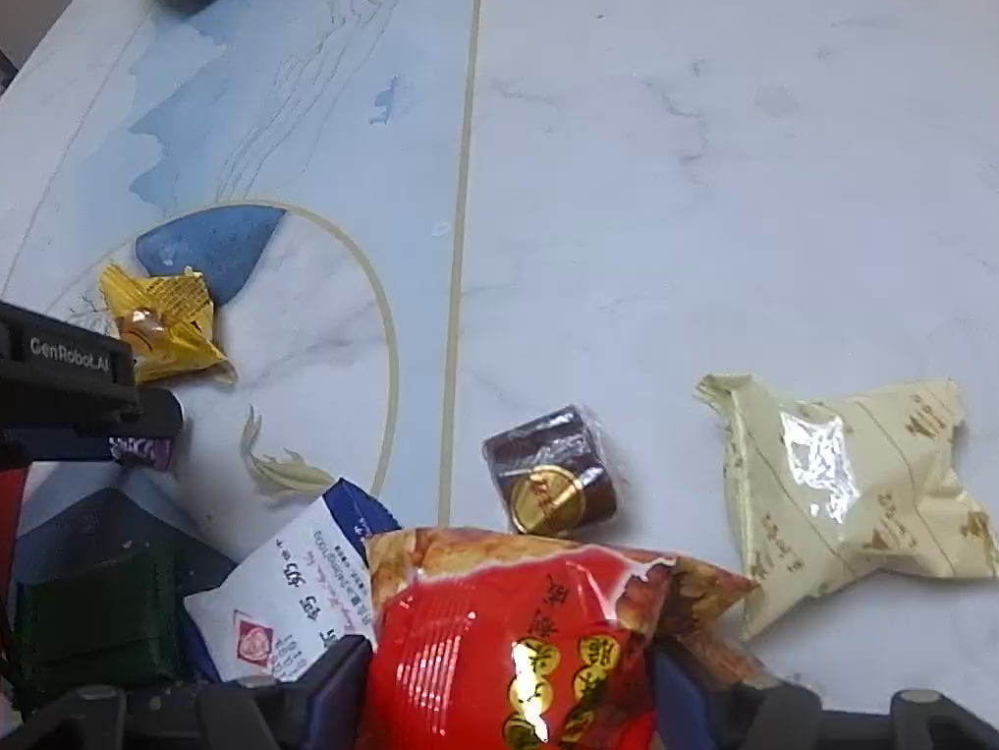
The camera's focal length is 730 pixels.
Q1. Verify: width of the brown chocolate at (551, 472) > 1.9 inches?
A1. no

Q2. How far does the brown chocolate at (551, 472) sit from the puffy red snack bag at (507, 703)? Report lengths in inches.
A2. 3.3

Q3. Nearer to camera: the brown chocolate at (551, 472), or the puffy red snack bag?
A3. puffy red snack bag

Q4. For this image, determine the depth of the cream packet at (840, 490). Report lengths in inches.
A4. 6.3

